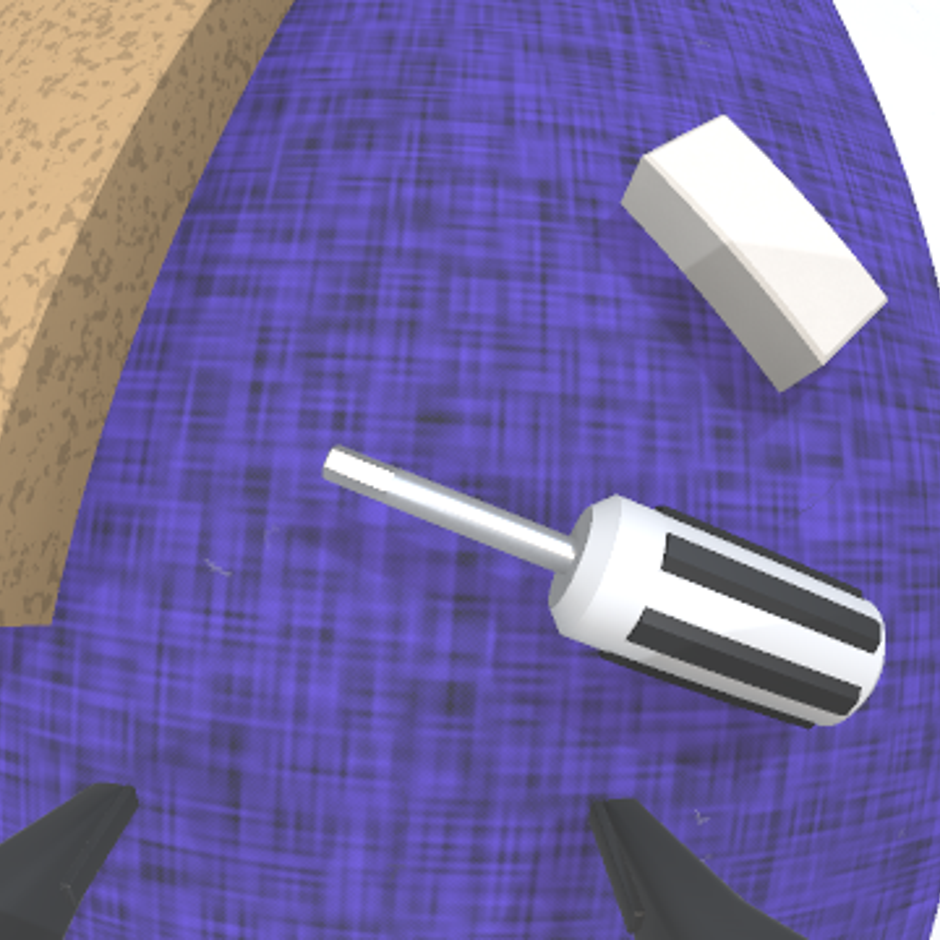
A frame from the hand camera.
Prompt: Along the direction of approach, how far does the point at (x=573, y=155) lie ahead of the tips in centimetres?
Response: 4.9cm

Prompt: how far r the fingers from the screwdriver
Use centimetres.
Response: 5.6cm

Prompt: the move, not forward, that aims the claw at the block @ (x=753, y=249) in centimetres?
Response: right by 6.6cm / up by 8.7cm

